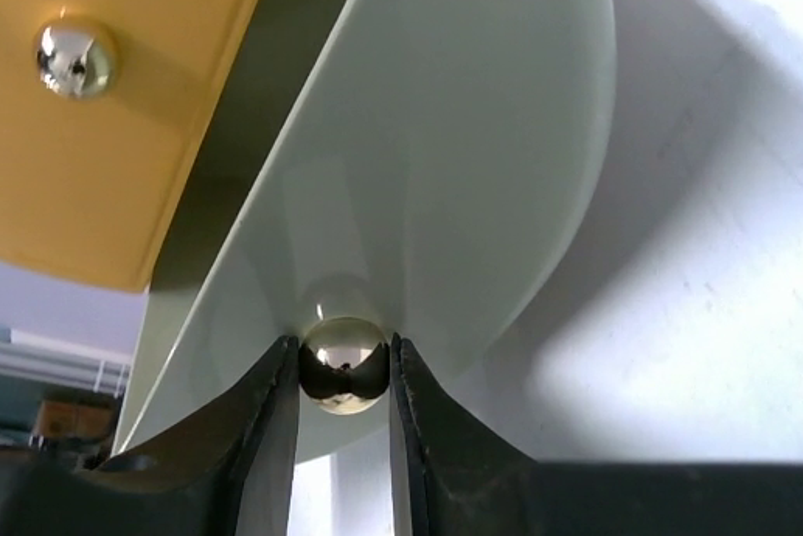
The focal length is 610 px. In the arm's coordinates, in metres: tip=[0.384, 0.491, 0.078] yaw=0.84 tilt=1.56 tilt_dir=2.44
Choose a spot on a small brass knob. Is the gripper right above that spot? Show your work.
Small brass knob: at (344, 353)
Spot straight below the gripper: (517, 402)
Error right in the picture: about 0.013 m (measured parallel to the ground, though from here the point appears left of the landing spot)
Error up in the picture: about -0.008 m (measured parallel to the ground, though from here the point appears above the landing spot)
Picture right, in the arm's axes = (cos(yaw), sin(yaw)) = (cos(0.84), sin(0.84)) = (0.667, 0.745)
Picture up, in the arm's axes = (-sin(yaw), cos(yaw)) = (-0.745, 0.667)
Move = error right * picture right + error up * picture up = 0.013 * (0.667, 0.745) + (-0.008) * (-0.745, 0.667) = (0.015, 0.004) m
Goal = tip + move = (0.384, 0.491) + (0.015, 0.004) = (0.399, 0.495) m
Length of the move = sqrt(0.015^2 + 0.004^2) = 0.016 m
Lined up (within 0.02 m)? 0.016 < 0.02, so yes
